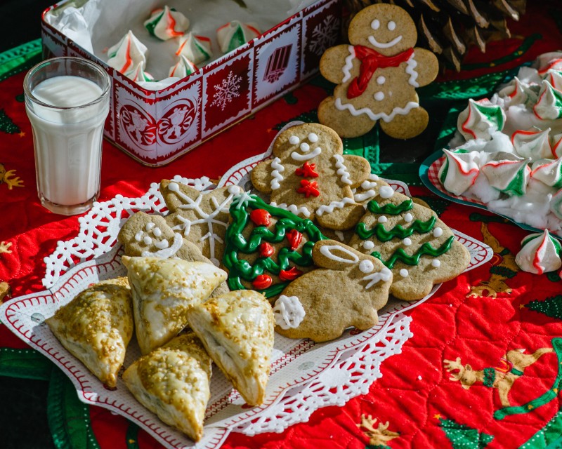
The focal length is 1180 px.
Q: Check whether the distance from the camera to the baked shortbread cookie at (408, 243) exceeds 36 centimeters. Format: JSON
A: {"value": true}
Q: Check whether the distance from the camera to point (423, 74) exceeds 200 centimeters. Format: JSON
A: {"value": false}
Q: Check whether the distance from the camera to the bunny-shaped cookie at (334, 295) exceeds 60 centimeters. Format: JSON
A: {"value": true}
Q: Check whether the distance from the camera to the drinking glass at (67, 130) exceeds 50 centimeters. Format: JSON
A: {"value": true}
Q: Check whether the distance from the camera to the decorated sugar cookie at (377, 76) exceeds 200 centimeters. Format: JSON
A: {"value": false}
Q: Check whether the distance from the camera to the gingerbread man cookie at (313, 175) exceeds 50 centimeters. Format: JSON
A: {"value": true}
